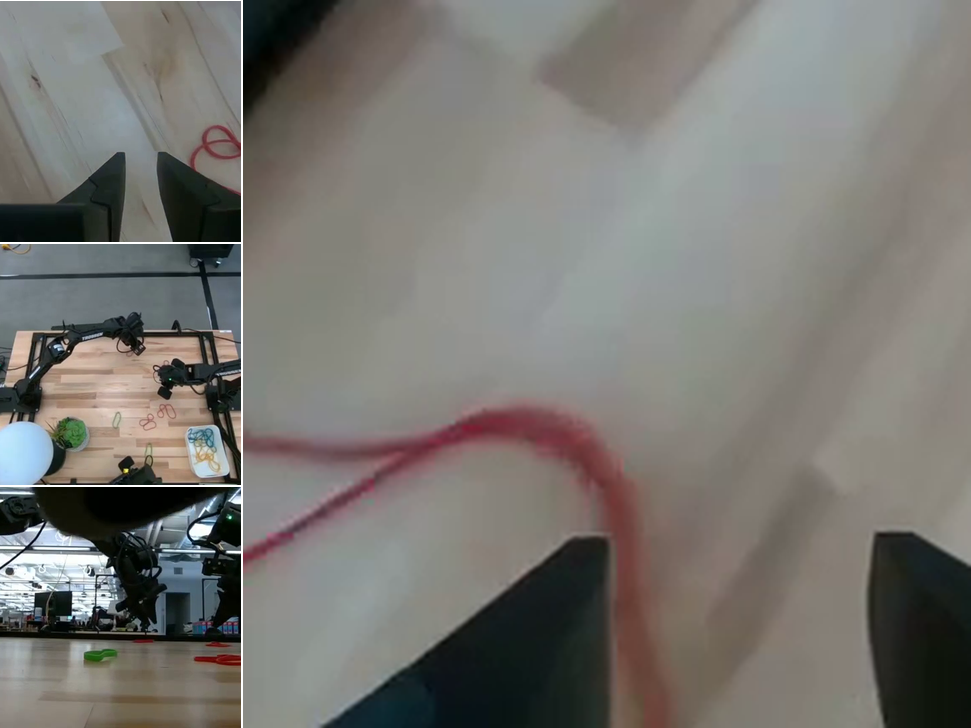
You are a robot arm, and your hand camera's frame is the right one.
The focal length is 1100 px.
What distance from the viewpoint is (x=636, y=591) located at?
0.505 feet

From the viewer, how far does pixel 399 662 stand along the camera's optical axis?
5.86 inches

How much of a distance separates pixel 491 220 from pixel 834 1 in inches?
2.54

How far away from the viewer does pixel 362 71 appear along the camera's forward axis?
16.0 centimetres

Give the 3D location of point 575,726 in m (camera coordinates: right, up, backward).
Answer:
(-0.002, -0.027, -0.079)

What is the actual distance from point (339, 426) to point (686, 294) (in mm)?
53

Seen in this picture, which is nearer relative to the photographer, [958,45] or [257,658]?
[257,658]

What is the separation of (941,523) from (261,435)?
0.099 m

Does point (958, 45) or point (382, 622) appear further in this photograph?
point (958, 45)

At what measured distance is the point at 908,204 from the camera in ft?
0.548

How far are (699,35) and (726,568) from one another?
0.263 feet

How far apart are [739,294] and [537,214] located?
0.032 metres

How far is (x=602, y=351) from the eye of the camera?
158mm

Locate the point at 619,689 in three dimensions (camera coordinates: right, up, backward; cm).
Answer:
(0.2, -4.6, -15.2)

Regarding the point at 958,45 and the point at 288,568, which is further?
the point at 958,45

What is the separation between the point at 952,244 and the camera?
0.167 meters

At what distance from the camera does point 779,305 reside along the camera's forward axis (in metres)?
0.162

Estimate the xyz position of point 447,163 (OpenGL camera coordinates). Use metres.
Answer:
(-0.023, 0.029, -0.160)

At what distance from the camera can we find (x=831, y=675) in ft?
0.509

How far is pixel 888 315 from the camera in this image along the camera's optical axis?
0.164m

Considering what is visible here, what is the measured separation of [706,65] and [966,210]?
46 mm
